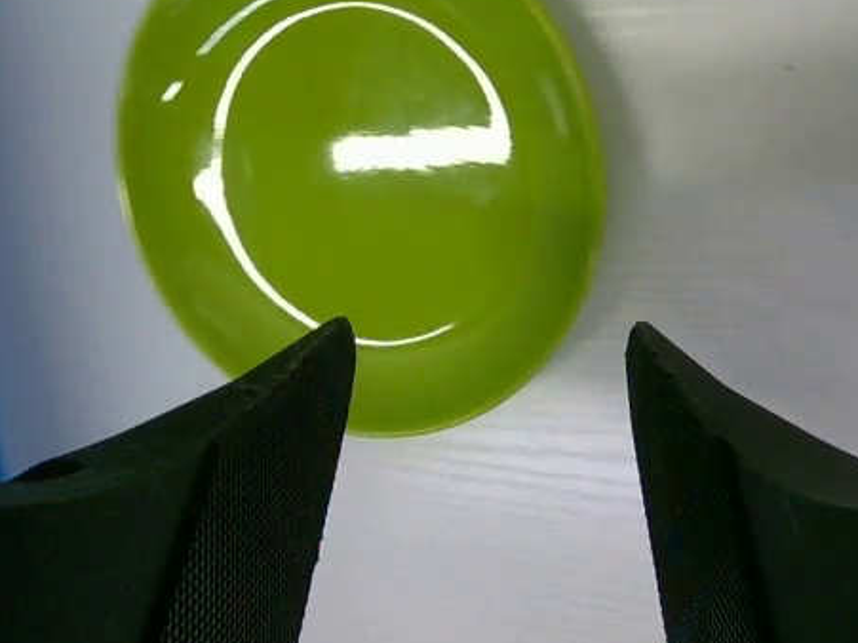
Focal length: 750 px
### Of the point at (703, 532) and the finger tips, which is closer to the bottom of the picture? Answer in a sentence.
The point at (703, 532) is nearer the bottom of the picture than the finger tips.

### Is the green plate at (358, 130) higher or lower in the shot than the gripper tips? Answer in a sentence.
In the shot, the green plate at (358, 130) appears higher than the gripper tips.

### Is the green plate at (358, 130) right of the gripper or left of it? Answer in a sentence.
The green plate lies to the gripper's left.

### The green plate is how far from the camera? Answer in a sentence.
Along the camera's viewing axis, the green plate is 21.3 centimetres out.

